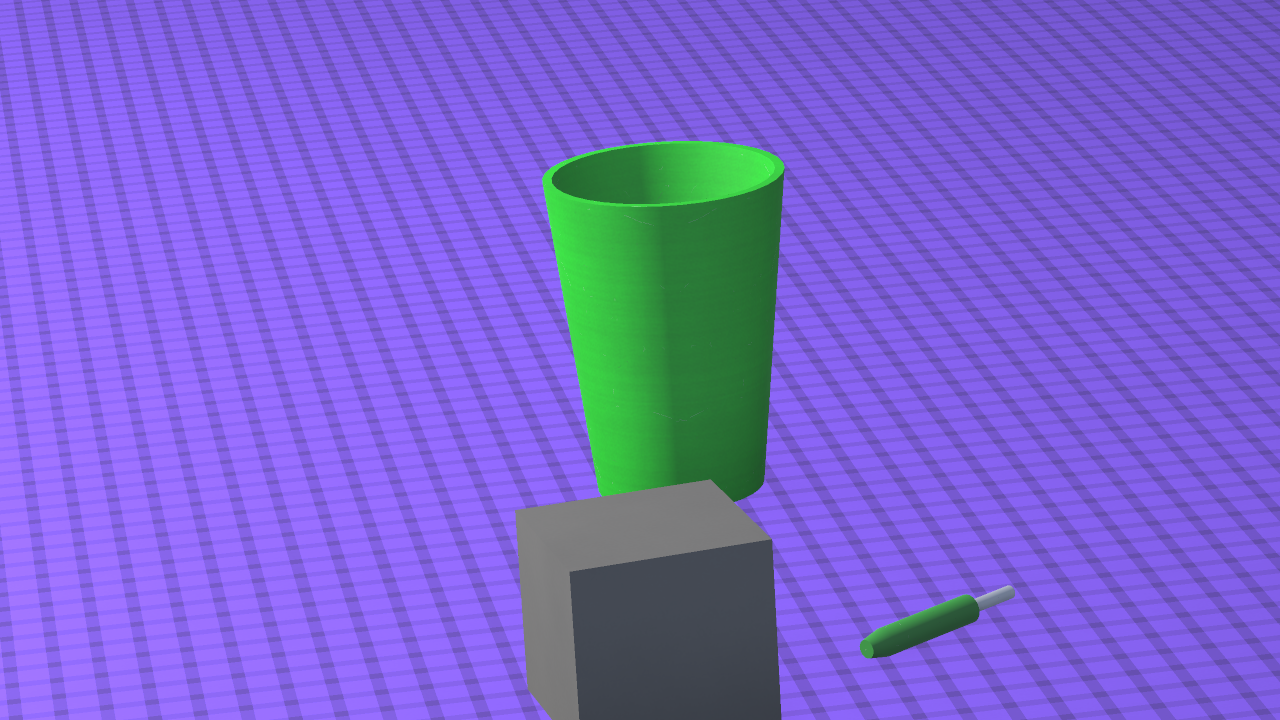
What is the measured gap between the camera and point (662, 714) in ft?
4.154

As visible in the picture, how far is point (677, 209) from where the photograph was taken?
1407 millimetres

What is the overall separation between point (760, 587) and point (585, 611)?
50 mm

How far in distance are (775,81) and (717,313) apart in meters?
0.547

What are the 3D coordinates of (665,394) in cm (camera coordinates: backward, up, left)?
(-143.3, -1.1, -0.8)

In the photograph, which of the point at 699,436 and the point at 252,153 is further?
the point at 252,153

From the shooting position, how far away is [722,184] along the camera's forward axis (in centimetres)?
147.3

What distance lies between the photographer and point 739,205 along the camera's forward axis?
1415mm

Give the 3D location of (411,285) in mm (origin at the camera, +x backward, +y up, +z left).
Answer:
(-1703, 28, 85)

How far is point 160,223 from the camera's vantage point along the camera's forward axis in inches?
71.00

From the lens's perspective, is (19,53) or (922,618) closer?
(922,618)

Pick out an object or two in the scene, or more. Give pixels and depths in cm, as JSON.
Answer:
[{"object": "block", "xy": [649, 607], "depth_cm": 125.6}]

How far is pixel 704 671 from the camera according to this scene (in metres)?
1.266

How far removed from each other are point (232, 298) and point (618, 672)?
0.477 m

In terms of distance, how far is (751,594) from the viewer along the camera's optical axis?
126.4 centimetres

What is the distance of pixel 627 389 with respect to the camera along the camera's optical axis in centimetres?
143.6

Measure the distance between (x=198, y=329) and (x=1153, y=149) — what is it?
1.320 feet

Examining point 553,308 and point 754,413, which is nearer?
point 754,413
